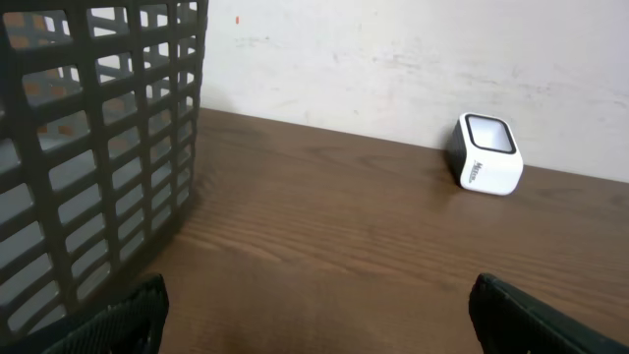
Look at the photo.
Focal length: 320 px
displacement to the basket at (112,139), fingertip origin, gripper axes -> left: 12 centimeters, up: 1 centimeter and forward: 11 centimeters
